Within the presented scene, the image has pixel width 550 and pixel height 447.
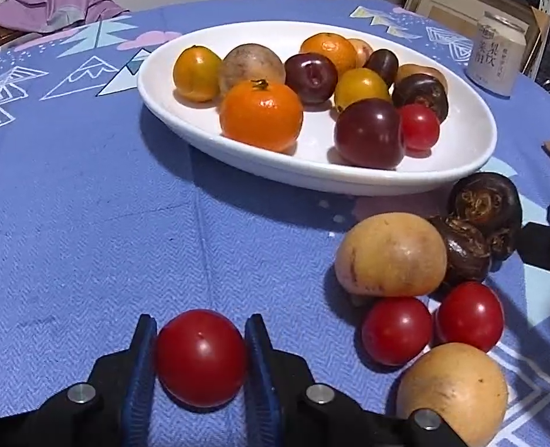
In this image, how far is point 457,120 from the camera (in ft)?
0.811

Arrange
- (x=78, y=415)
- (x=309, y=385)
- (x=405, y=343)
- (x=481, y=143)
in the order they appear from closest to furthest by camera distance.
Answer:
(x=78, y=415), (x=309, y=385), (x=405, y=343), (x=481, y=143)

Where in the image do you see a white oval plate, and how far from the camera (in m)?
[462, 151], 0.214 m

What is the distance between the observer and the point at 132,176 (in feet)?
0.638

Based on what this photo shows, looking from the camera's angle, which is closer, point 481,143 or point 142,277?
point 142,277

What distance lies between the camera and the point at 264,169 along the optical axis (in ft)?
0.543

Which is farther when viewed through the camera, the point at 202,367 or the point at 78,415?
the point at 202,367

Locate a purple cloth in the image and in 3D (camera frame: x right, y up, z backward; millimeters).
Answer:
(55, 5), at (-572, 631, -737)

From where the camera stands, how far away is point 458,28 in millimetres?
1117

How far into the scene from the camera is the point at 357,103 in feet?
0.589

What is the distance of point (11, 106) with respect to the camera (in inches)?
10.26

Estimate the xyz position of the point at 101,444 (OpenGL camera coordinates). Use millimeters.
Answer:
(-34, -46, -58)

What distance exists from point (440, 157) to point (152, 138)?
19.0 centimetres

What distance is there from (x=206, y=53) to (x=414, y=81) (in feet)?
0.461

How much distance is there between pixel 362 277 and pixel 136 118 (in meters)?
0.198

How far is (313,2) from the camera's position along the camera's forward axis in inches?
21.03

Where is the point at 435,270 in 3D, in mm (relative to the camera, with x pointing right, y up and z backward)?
(59, -16, -121)

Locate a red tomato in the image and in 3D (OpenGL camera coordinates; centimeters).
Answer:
[201, 358], at (-2.1, -4.0, -10.1)

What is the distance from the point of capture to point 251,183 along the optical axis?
0.198 meters

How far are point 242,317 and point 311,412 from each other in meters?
0.070
